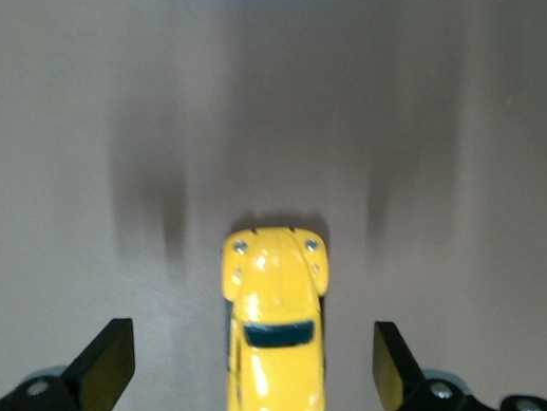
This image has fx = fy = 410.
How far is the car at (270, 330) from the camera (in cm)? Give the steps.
Actual span ≈ 4.2 cm
Edges: (226, 330), (323, 330)
Apparent span = 323 - 226 = 97 px
Depth = focal length * actual span / apparent span = 410 * 4.2 / 97 = 17.8 cm
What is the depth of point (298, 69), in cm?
18.4
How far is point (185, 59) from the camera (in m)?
0.178
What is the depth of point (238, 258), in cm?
17.5
